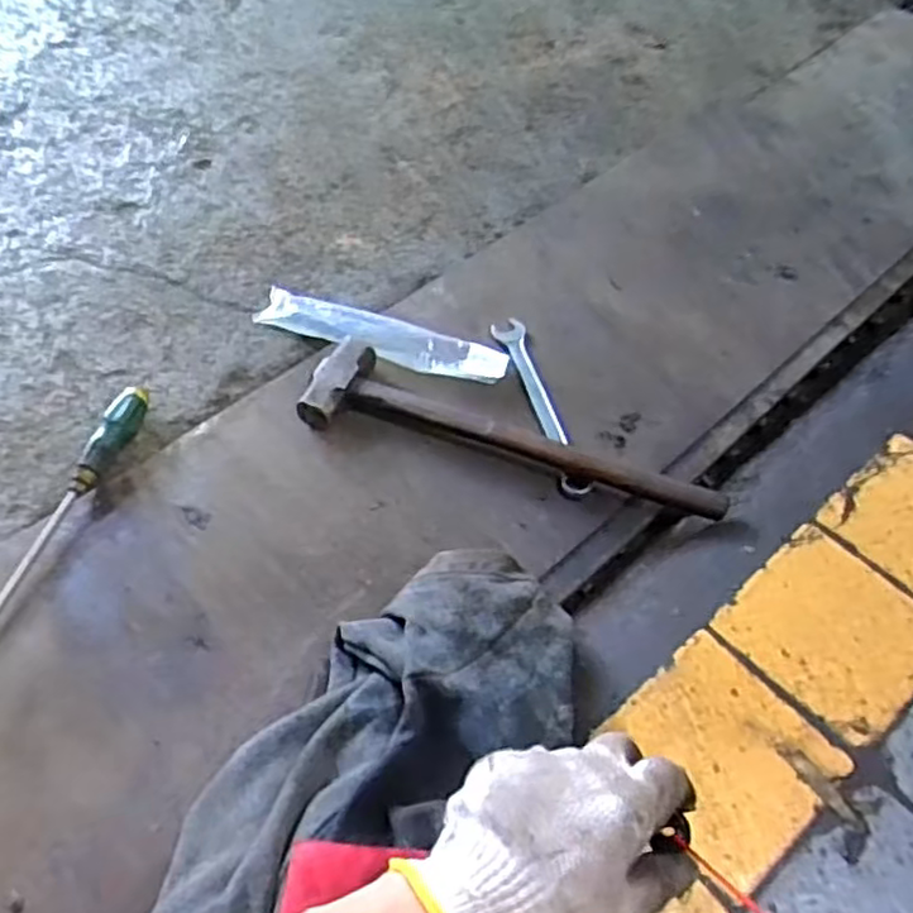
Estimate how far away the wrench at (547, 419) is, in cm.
85.2
